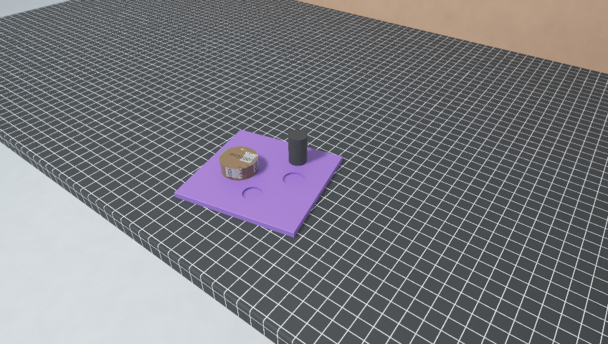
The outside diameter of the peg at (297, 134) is 1.1 in.
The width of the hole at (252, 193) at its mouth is 1.1 in.
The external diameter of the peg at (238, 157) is 2.1 in.
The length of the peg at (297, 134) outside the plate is 1.8 in.
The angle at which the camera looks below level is 38°.
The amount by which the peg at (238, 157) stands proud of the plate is 0.8 in.
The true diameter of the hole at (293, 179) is 1.2 in.
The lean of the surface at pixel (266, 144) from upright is 90°.
